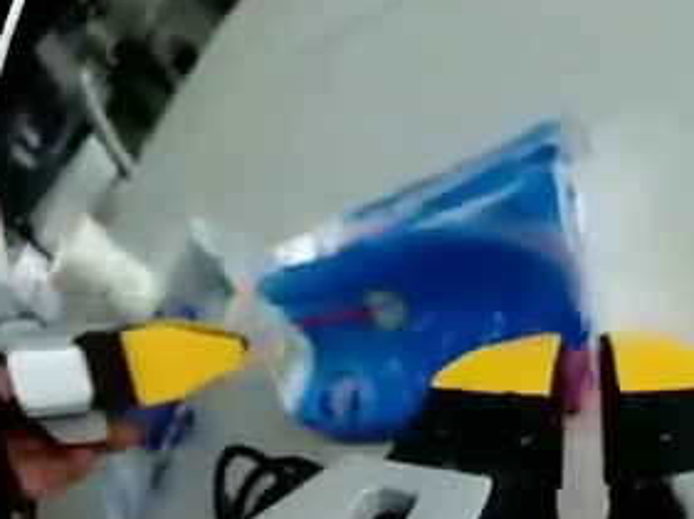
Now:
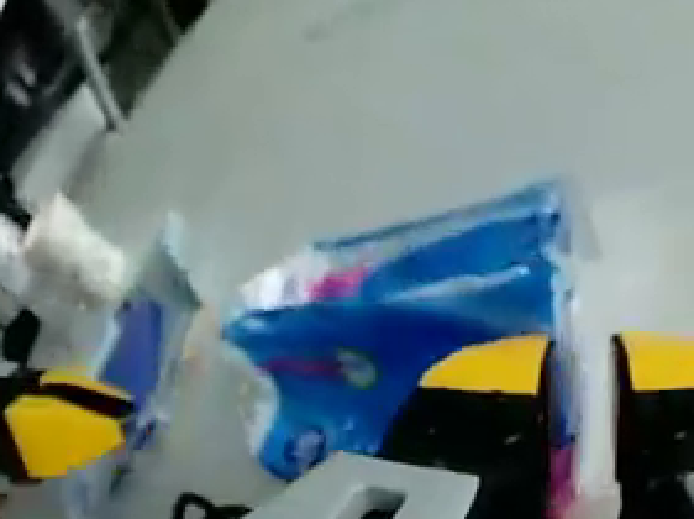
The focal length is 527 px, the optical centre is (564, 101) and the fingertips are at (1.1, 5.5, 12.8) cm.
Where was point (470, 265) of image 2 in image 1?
[489, 189]
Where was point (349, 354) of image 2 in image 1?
[379, 295]
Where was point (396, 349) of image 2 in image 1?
[424, 281]
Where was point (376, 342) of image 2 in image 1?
[405, 277]
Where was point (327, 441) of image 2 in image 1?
[360, 389]
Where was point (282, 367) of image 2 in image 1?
[316, 320]
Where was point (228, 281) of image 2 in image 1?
[261, 253]
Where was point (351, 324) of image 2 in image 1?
[381, 263]
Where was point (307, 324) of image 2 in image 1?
[338, 272]
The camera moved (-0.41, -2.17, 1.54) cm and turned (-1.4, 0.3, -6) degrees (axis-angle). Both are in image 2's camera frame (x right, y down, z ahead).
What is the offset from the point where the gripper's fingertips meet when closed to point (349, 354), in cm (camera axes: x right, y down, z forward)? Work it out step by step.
Same point in image 1: (379, 295)
Lens distortion: too large to triangulate
Depth ~ 14.2 cm
Right of the camera ~ -6.8 cm
Down from the camera ~ 8.0 cm
From the fingertips = (right, down, depth) - fingertips = (-6.8, 8.0, 14.2) - (1.1, 5.5, 12.8) = (-7.9, 2.5, 1.4) cm
Would closing now pinch that exact spot? no
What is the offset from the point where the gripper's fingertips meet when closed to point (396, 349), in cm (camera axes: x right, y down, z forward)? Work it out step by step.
Same point in image 1: (424, 281)
Lens distortion: too large to triangulate
Depth ~ 13.9 cm
Right of the camera ~ -5.0 cm
Down from the camera ~ 7.4 cm
From the fingertips = (right, down, depth) - fingertips = (-5.0, 7.4, 13.9) - (1.1, 5.5, 12.8) = (-6.1, 1.9, 1.1) cm
Would closing now pinch that exact spot? no
